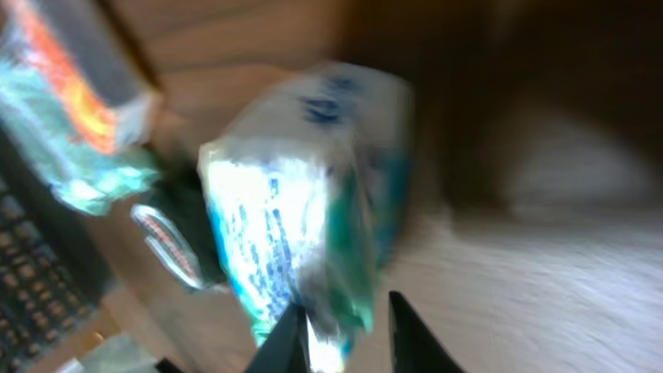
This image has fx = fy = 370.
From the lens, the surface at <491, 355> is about 4.7 inches away.
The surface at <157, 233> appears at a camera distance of 8.1 inches.
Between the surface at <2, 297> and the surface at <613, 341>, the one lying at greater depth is the surface at <2, 297>.
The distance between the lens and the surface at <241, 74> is 5.1 inches.
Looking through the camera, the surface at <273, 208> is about 3.1 inches away.
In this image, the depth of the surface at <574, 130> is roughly 2.8 inches.
